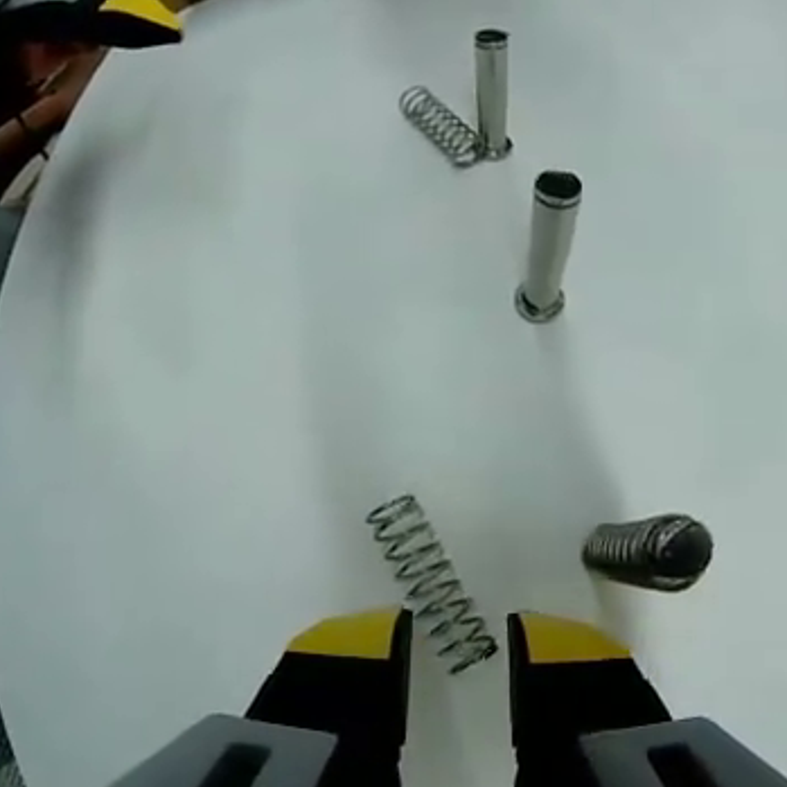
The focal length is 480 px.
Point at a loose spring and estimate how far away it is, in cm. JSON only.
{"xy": [420, 569], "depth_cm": 13.4}
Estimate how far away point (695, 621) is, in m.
0.12
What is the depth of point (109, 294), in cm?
17.7
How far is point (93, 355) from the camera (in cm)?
16.7
